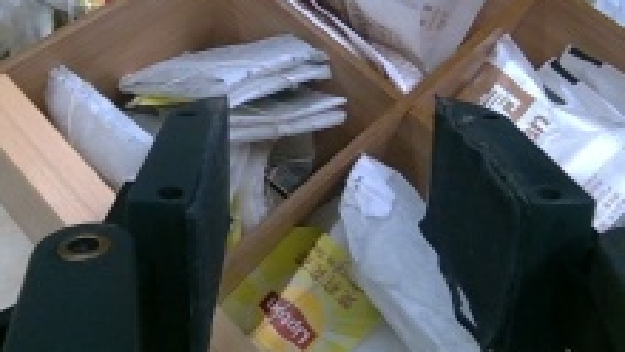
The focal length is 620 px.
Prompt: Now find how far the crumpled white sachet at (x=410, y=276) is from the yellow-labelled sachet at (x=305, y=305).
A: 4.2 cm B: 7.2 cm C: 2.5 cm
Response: C

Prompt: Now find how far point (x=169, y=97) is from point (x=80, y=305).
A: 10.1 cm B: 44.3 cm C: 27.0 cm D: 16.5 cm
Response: A

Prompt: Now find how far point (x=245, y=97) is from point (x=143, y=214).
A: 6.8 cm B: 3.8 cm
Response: A

